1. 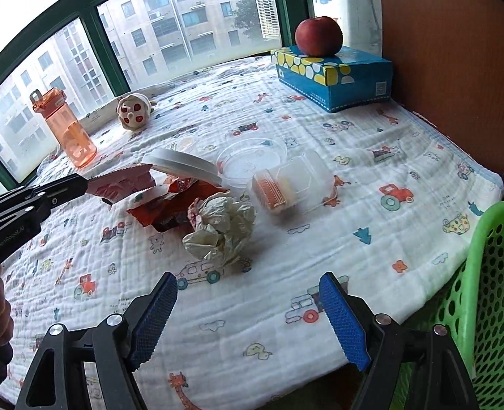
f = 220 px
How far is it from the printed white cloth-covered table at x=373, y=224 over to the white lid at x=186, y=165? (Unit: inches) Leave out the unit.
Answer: 7.3
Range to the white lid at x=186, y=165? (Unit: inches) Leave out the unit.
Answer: 7.8
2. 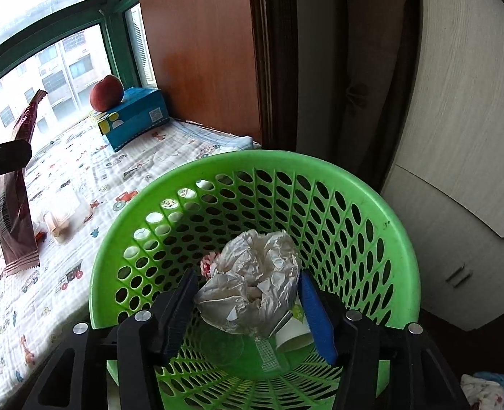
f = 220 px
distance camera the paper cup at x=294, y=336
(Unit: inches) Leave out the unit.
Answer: 10.1
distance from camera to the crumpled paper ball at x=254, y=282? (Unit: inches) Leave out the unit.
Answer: 4.3
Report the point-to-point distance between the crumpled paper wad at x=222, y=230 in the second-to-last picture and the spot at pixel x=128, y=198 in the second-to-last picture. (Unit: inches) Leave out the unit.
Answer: 7.5
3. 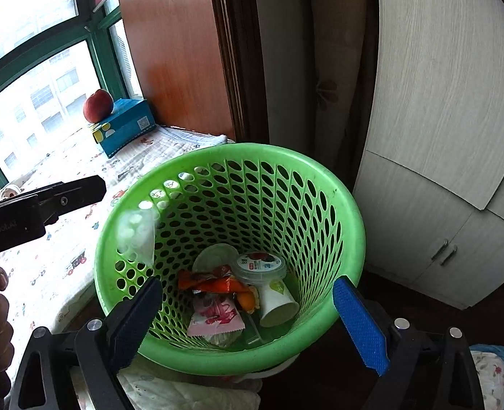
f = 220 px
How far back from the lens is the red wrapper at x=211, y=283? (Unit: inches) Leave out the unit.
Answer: 12.1
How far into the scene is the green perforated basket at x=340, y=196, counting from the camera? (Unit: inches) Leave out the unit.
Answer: 8.4
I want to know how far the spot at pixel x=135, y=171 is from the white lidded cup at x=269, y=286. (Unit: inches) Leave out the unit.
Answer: 12.6
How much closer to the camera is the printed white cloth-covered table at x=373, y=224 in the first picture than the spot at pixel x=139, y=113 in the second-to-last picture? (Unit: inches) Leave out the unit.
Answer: 8.7
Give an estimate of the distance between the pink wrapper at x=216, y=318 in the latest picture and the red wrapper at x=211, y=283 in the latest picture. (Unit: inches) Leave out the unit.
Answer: 2.1
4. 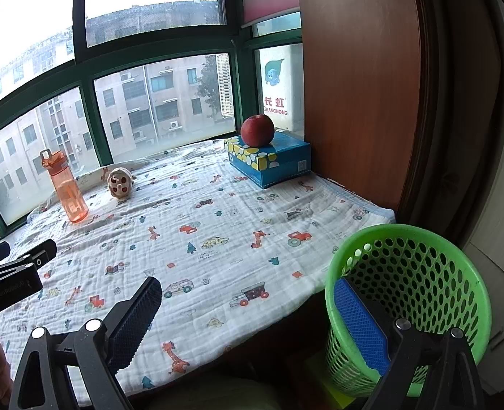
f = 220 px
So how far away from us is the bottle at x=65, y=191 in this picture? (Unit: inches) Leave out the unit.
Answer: 18.0
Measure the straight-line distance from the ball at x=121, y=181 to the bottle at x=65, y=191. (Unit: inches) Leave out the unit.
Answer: 6.9
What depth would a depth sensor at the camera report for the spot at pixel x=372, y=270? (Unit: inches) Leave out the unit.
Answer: 13.3
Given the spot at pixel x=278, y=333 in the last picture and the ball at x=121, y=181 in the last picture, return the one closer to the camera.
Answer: spot at pixel x=278, y=333 in the last picture
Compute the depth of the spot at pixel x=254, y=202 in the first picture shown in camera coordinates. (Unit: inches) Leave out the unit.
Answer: 9.5
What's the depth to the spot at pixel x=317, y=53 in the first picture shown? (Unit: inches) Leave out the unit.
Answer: 12.4
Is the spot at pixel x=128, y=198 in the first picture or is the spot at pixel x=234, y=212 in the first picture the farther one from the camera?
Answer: spot at pixel x=128, y=198 in the first picture
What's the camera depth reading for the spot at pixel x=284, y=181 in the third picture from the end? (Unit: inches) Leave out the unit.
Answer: 10.0
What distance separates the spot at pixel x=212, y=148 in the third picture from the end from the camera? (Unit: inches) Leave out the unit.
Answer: 13.7
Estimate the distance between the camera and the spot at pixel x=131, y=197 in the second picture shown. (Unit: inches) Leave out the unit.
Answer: 11.4
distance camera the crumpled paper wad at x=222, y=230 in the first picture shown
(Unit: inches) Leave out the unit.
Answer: 7.5
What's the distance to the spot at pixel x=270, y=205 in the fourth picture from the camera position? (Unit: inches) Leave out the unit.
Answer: 19.0
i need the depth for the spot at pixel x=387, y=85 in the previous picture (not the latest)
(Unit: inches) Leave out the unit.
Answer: 13.6
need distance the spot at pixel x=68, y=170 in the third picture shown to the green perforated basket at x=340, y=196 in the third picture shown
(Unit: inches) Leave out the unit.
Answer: 26.4
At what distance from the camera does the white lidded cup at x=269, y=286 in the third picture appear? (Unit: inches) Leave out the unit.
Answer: 13.1
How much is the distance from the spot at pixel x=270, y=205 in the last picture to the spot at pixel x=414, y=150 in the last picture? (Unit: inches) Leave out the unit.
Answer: 12.8
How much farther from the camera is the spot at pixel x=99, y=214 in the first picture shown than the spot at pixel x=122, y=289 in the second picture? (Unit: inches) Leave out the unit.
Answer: 4.8
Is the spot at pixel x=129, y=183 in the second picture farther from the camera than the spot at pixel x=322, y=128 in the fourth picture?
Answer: No.
